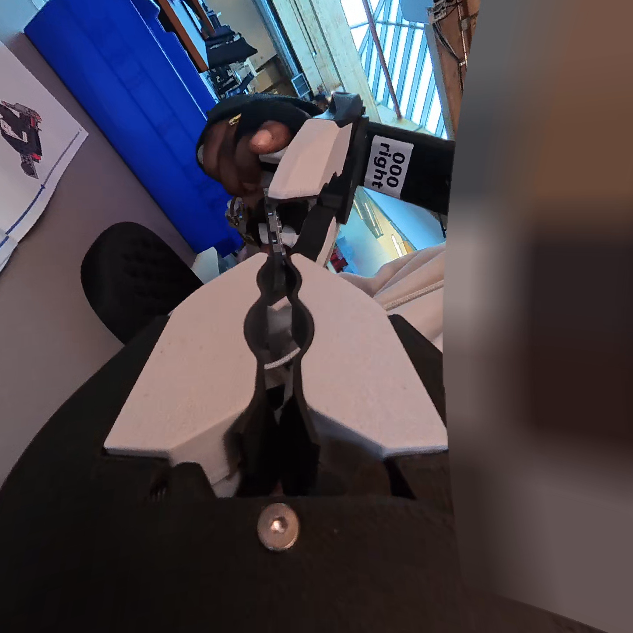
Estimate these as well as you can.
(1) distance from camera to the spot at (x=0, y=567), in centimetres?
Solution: Looks like 4.8 centimetres.
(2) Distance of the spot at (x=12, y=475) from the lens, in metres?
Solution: 0.058 metres, roughly.
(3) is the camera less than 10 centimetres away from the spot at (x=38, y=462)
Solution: yes
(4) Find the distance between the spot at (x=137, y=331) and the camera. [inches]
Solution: The spot at (x=137, y=331) sits about 8.8 inches away.
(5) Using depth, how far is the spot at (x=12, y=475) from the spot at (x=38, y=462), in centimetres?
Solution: I get 0.4 centimetres.
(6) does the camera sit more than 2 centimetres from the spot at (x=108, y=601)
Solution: yes
